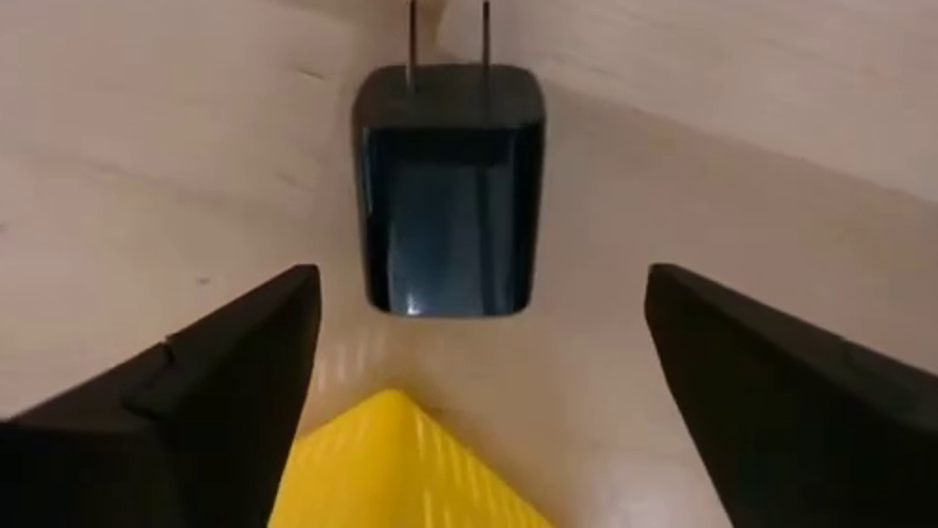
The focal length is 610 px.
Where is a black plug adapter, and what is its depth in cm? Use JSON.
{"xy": [452, 190], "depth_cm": 10.0}
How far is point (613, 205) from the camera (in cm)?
13.3
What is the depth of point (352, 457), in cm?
14.1
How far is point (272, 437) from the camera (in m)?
0.083
